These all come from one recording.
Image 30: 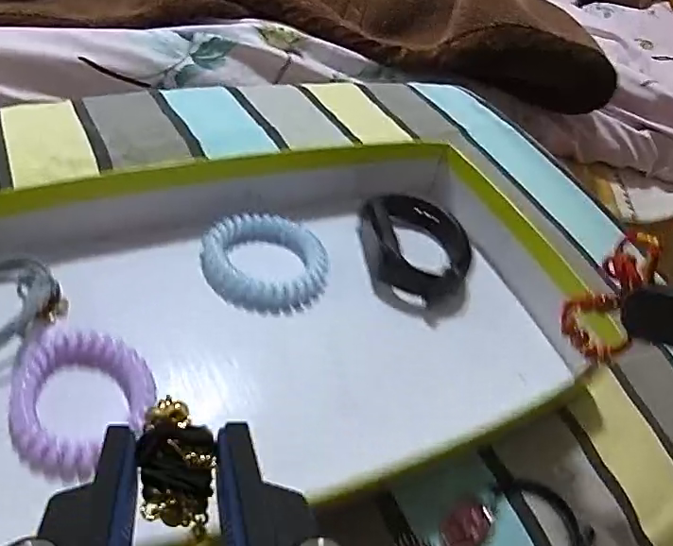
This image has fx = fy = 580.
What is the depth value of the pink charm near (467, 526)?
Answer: About 7.5 inches.
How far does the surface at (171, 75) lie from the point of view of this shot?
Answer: 19.0 inches, roughly.
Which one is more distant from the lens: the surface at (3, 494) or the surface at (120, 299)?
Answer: The surface at (120, 299) sits farther back.
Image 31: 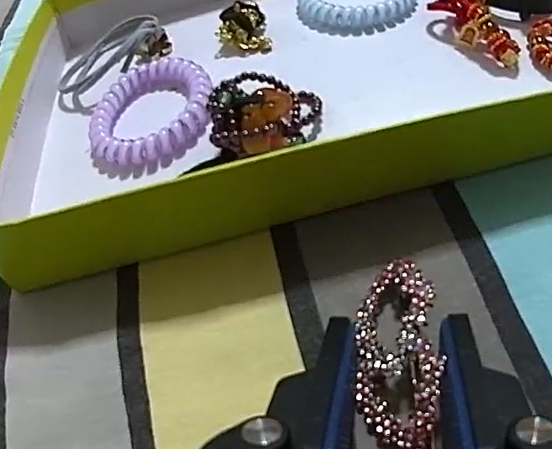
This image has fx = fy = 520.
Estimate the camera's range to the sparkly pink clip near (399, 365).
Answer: 4.7 inches or so.
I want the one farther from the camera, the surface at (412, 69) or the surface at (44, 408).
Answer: My answer is the surface at (412, 69).
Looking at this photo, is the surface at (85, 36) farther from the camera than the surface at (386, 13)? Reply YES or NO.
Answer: YES
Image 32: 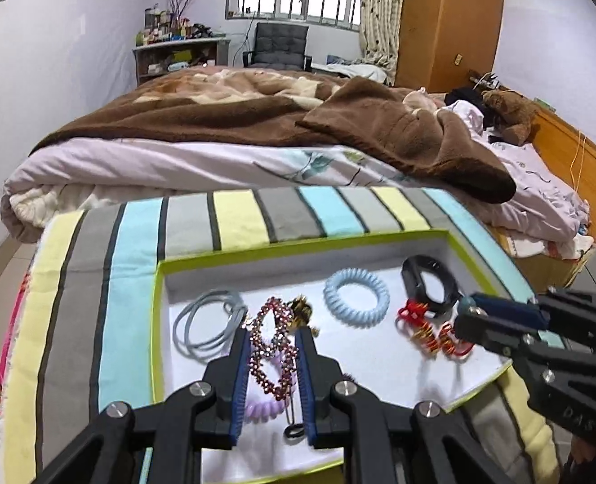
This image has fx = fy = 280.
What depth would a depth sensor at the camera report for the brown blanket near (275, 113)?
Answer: Its depth is about 25.5 inches.
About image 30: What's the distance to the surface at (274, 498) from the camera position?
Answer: The surface at (274, 498) sits about 3.7 inches away.
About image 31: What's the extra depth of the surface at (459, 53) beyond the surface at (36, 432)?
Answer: Just about 2.1 inches.
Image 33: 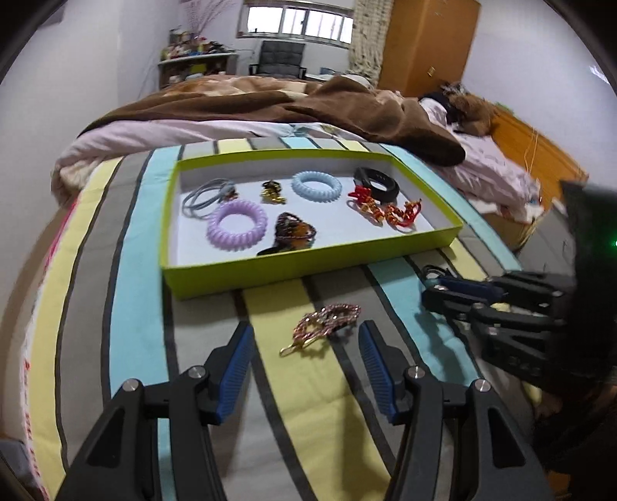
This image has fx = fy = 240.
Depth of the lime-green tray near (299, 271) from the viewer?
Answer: It's about 6.6 inches away.
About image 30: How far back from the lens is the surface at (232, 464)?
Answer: Roughly 4.0 inches.
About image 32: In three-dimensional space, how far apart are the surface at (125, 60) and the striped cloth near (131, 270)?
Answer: It comes to 87.8 inches.
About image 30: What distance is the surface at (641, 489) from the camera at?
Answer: Approximately 8.9 inches.
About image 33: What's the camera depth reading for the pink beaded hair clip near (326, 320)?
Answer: Roughly 6.0 inches from the viewpoint.
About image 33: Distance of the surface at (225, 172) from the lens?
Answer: About 9.2 inches.
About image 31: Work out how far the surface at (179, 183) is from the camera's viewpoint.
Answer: I'd say 5.2 inches.
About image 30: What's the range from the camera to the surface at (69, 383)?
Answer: Roughly 7.3 inches.
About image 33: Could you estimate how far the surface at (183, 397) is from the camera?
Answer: The depth is 2.4 inches.
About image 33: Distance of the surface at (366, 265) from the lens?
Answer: It's roughly 7.7 inches from the lens.
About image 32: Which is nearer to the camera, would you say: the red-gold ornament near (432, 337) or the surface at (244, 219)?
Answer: The red-gold ornament near (432, 337), it seems.
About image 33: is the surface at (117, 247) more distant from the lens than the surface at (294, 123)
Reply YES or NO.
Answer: NO
